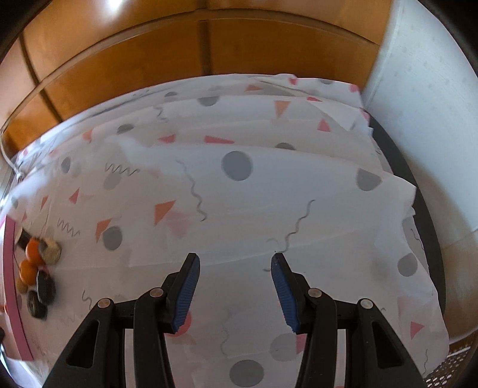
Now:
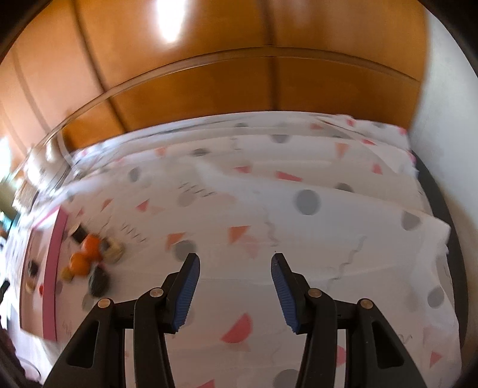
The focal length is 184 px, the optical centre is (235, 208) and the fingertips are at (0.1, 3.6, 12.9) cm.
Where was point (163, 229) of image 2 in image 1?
[93, 218]
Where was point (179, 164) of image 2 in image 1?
[104, 144]
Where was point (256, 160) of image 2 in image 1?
[181, 128]
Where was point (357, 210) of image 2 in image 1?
[300, 169]
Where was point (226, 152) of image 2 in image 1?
[149, 123]
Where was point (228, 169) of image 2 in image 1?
[151, 141]
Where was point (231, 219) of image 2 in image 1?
[156, 196]
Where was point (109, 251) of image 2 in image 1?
[47, 252]
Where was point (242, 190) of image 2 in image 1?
[166, 162]
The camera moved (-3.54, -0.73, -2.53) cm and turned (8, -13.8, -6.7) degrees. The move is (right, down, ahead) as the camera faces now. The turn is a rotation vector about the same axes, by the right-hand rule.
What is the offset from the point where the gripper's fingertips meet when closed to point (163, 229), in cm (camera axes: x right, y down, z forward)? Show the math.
Match in image 1: (93, 218)
Lens distortion: too large to triangulate
Estimated depth ~ 24.7 cm
Right of the camera ~ -10.1 cm
Down from the camera ~ 3.0 cm
From the fingertips = (right, down, depth) - fingertips = (-10.1, 3.0, 24.7) - (0.1, 3.6, 12.9) = (-10.2, -0.6, 11.8) cm
Between the fingers? no
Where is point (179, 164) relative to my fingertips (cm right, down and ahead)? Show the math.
Match in image 1: (104, 144)
Lens distortion: too large to triangulate
Estimated depth ~ 30.4 cm
Right of the camera ~ -9.7 cm
Down from the camera ~ -7.7 cm
From the fingertips = (right, down, depth) - fingertips = (-9.7, -7.7, 30.4) - (0.1, 3.6, 12.9) = (-9.8, -11.3, 17.5) cm
Between the fingers? no
